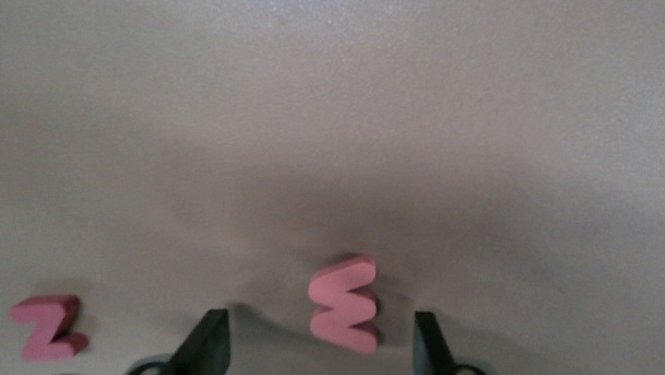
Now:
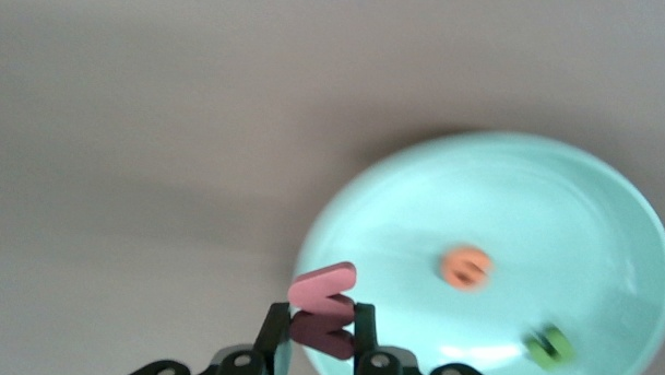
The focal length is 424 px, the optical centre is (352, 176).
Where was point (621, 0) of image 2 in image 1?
out of view
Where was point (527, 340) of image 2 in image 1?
out of view
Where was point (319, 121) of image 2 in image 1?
out of view
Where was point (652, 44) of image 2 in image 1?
out of view
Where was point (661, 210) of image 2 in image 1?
out of view
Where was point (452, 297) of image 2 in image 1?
out of view
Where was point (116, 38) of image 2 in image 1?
[552, 326]
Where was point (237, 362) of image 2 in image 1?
on the gripper
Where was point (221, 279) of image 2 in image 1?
out of view
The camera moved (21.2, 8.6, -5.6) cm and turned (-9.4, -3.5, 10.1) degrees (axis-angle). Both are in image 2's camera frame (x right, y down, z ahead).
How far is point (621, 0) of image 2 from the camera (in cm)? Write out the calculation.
Same point in image 1: out of view, so can't triangulate
Depth: about 19.6 cm
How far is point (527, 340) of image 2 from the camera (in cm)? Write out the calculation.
Same point in image 1: out of view, so can't triangulate
Depth: about 25.9 cm
